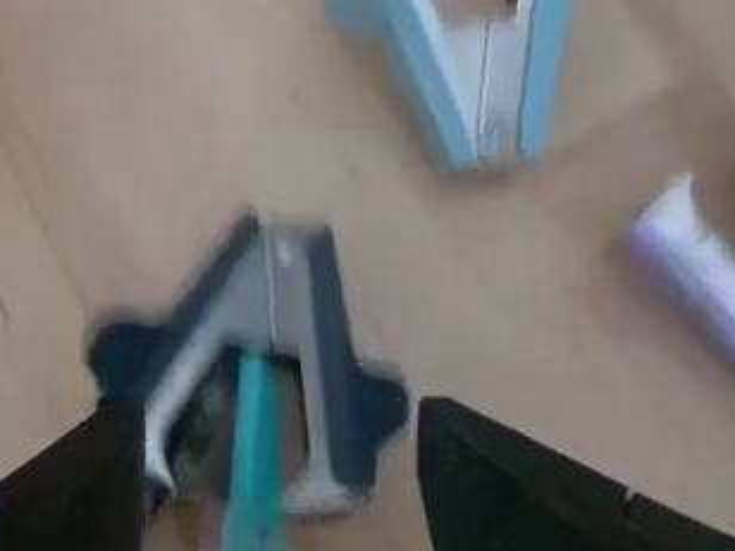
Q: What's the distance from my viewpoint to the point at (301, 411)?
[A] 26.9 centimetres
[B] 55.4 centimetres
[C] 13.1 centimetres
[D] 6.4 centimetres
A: C
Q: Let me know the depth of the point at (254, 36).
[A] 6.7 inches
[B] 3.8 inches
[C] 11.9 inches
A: A
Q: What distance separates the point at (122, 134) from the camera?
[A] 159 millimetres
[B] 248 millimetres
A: A
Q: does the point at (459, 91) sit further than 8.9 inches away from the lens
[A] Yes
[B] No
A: B
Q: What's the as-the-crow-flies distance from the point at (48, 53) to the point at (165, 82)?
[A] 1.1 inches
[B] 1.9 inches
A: A
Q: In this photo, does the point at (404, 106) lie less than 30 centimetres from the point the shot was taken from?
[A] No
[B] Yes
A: B
